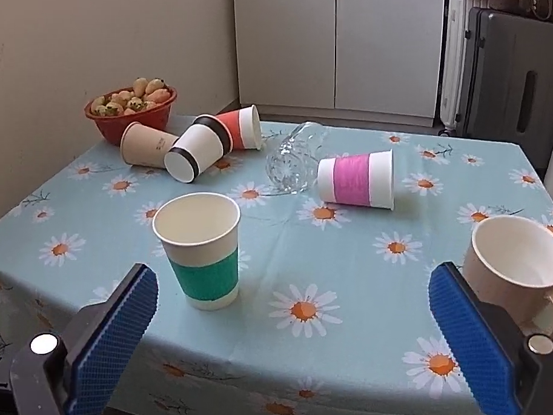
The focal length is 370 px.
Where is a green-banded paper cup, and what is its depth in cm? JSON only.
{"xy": [195, 228], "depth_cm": 32.9}
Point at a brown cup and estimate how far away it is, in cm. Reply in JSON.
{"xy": [145, 146], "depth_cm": 54.1}
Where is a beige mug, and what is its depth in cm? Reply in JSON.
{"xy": [515, 266], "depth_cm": 31.6}
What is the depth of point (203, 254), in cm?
28.4
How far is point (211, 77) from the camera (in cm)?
169.2
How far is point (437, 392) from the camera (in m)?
0.238
